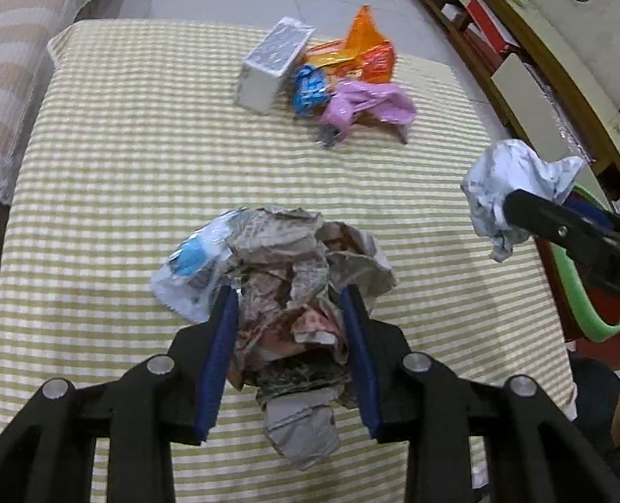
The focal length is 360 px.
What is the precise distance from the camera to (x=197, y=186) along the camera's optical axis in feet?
0.897

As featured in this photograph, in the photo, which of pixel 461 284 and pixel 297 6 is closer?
pixel 461 284

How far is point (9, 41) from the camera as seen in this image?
317 millimetres

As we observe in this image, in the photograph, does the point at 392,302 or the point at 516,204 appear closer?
the point at 516,204

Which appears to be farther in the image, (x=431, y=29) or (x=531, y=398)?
(x=431, y=29)

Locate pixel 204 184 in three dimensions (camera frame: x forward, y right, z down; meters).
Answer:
(0.276, -0.084, -0.053)

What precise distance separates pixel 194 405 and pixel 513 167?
18.4cm

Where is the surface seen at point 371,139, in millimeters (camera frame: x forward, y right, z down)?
(356, 64, -114)

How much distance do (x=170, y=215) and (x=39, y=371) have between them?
15.3cm

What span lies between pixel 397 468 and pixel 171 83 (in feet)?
1.286

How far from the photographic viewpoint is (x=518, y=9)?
1.072 meters

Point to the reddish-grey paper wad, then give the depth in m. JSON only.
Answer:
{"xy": [293, 307], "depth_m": 0.110}

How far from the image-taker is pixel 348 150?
1.113 ft

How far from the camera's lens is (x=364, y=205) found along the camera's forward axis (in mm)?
319

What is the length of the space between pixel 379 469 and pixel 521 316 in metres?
0.215

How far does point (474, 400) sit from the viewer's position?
71mm

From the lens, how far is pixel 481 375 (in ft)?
0.946

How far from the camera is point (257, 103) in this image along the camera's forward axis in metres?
0.312
